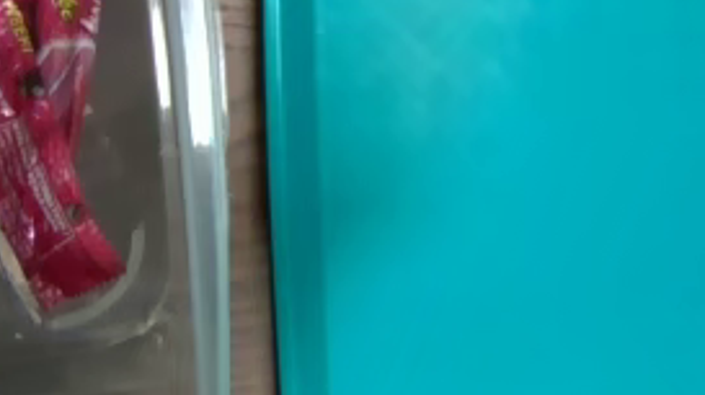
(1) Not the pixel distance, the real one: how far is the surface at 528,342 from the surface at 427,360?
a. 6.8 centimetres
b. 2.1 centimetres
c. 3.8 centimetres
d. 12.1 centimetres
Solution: c
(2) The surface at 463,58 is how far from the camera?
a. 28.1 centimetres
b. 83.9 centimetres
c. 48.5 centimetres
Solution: a
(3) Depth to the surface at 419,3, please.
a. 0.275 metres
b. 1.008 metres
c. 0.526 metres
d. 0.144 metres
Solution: a
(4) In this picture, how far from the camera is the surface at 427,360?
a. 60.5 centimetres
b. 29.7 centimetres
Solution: b
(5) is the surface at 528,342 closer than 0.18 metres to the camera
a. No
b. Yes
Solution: a
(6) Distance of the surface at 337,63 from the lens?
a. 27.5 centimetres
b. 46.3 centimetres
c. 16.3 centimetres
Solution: a
